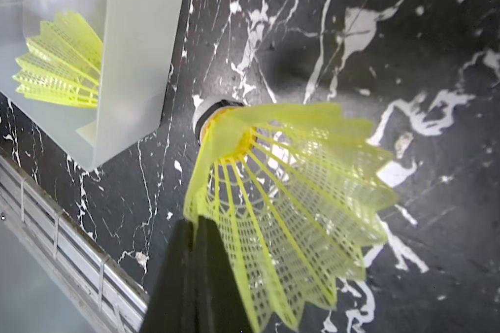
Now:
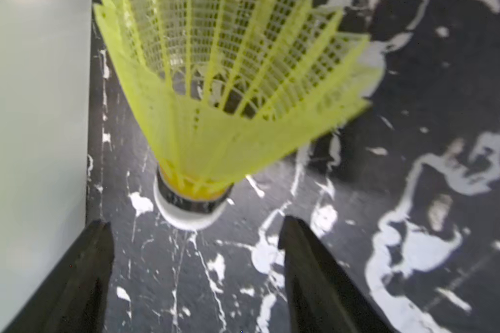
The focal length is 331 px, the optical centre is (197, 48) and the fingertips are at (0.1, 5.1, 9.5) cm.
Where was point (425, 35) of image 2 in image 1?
[407, 11]
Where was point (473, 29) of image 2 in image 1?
[442, 11]
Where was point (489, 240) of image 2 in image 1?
[437, 173]
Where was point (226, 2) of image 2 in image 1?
out of view
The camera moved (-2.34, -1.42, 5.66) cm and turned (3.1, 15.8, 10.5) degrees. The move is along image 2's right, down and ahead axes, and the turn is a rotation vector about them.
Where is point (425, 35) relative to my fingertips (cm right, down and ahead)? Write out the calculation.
In image 1: (407, 11)
Lens distortion: small
Without the rotation = (407, 11) rotated by (-3.1, -15.8, -10.5) degrees = (288, 7)
Parallax in x = 288 − 425 = -137 px
Pixels from centre = 288 − 197 = 91 px
Depth = (focal length × move right − pixels from centre × move ahead) / parallax = (331 × (-2.34) − 91 × 5.66) / (-137) = (-774.54 − 515.06) / (-137) = -1289.6 / (-137) = 9.4 cm
Right of the camera = (x − centre x) × depth / focal length = (425 − 197) × 9.4 / 331 = 6.5 cm
Down from the camera = (y − centre y) × depth / focal length = (35 − 48) × 9.4 / 331 = -0.4 cm
From the fingertips = (right, down, depth) − fingertips = (6.5, -0.4, 9.4) − (0.1, 5.1, 9.5) = (6.4, -5.5, -0.1) cm
Is that point where the fingertips would close? no
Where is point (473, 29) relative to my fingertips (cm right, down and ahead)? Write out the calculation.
In image 1: (442, 11)
Lens distortion: small
Without the rotation = (442, 11) rotated by (-3.1, -15.8, -10.5) degrees = (314, 3)
Parallax in x = 314 − 473 = -159 px
Pixels from centre = 314 − 197 = 117 px
Depth = (focal length × move right − pixels from centre × move ahead) / parallax = (331 × (-2.34) − 117 × 5.66) / (-159) = (-774.54 − 662.22) / (-159) = -1436.76 / (-159) = 9.0 cm
Right of the camera = (x − centre x) × depth / focal length = (473 − 197) × 9.0 / 331 = 7.5 cm
Down from the camera = (y − centre y) × depth / focal length = (29 − 48) × 9.0 / 331 = -0.5 cm
From the fingertips = (right, down, depth) − fingertips = (7.5, -0.5, 9.0) − (0.1, 5.1, 9.5) = (7.4, -5.6, -0.5) cm
Is that point where the fingertips would close? no
